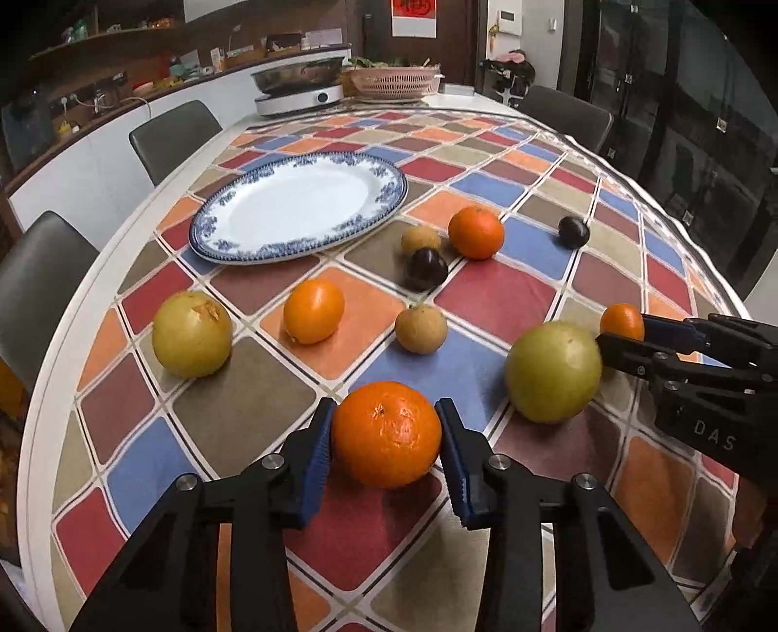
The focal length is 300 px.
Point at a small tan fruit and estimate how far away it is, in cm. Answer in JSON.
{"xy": [419, 327], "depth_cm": 14.4}
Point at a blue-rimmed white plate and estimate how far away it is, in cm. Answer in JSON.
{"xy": [292, 207], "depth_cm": 25.6}
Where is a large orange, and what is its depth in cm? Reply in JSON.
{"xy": [384, 435], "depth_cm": 8.6}
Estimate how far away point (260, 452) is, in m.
0.126
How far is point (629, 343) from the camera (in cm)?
11.4
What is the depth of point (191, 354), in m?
0.127
